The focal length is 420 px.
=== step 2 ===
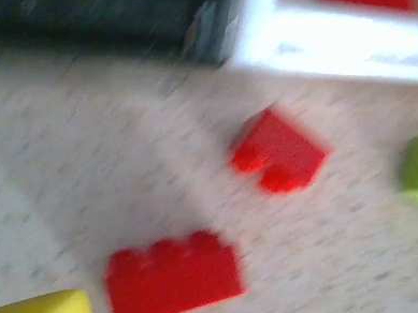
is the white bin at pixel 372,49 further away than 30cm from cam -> nope
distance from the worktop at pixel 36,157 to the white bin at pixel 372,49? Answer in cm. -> ~14.3cm
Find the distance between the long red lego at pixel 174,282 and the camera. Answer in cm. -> ~14.8cm
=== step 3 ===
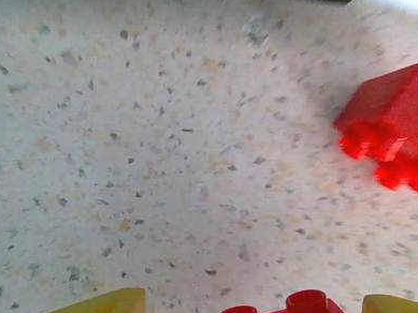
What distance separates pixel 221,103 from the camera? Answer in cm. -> ~12.9cm
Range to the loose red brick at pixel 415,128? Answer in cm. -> ~10.5cm
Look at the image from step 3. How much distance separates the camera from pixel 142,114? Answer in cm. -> ~12.6cm
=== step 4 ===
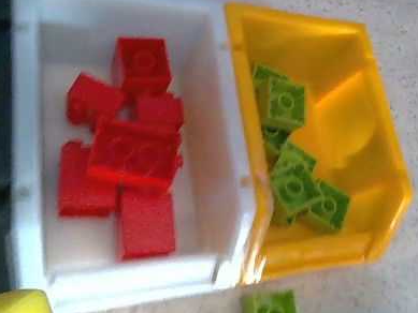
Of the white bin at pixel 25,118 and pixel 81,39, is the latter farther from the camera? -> yep
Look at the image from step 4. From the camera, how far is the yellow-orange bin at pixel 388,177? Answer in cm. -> ~28.6cm
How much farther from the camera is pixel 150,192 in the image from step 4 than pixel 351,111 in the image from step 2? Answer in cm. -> 5.9cm
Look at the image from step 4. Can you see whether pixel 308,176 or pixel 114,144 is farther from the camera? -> pixel 308,176
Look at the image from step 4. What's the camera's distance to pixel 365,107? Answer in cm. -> ~30.7cm
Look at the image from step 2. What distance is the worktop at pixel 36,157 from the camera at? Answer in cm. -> ~17.3cm
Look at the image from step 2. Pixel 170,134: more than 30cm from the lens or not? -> nope
